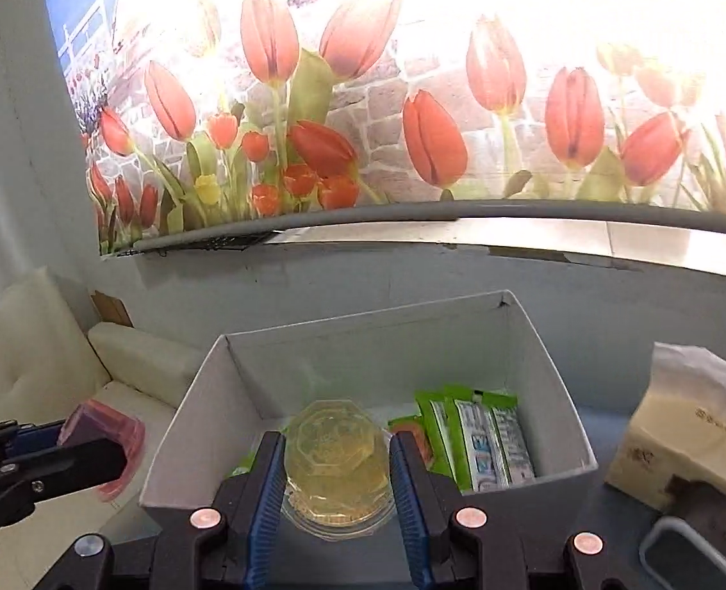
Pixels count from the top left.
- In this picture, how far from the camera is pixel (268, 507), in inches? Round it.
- ~3 inches
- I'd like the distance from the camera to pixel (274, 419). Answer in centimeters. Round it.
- ~43 centimeters
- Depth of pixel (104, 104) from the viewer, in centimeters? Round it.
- ~55 centimeters
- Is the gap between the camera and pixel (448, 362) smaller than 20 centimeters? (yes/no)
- no
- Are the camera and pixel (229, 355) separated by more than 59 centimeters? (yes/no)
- no
